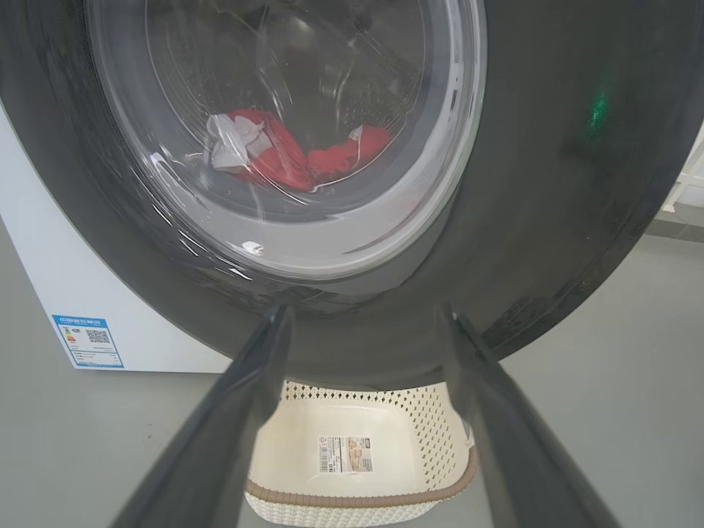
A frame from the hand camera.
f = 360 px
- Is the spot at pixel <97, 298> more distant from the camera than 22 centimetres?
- yep
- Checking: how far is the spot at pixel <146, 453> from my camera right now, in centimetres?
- It's roughly 47.8 centimetres from the lens.
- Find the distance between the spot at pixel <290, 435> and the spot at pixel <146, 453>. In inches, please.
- Somewhere around 7.8 inches.
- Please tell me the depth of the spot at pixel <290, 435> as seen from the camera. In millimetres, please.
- Roughly 529 millimetres from the viewpoint.
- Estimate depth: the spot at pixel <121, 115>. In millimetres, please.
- The depth is 346 millimetres.
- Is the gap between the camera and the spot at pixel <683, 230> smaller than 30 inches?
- nope
